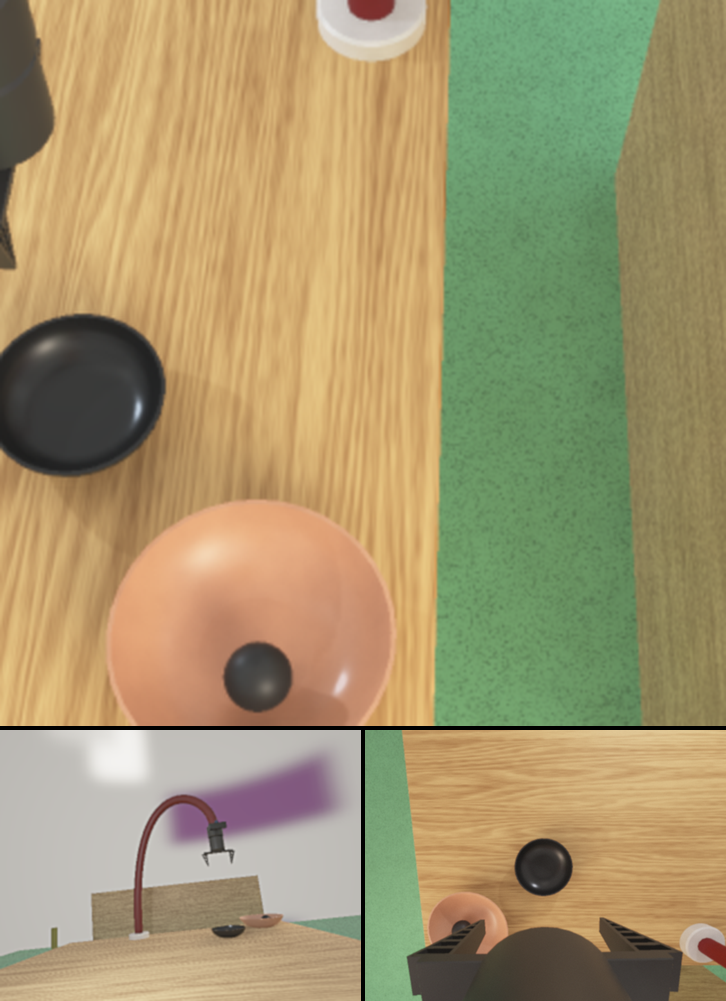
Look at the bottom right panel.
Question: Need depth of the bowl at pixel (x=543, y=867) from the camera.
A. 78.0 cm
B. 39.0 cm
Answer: B.

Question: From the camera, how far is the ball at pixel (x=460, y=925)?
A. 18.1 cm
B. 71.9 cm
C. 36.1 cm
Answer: C.

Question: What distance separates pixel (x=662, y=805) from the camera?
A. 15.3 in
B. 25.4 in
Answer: A.

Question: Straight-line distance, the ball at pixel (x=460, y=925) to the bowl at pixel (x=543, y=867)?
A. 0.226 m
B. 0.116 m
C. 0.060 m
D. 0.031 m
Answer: A.

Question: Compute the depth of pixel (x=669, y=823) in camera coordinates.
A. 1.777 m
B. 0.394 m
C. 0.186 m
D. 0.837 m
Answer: B.

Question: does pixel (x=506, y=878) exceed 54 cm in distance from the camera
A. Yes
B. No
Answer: B.

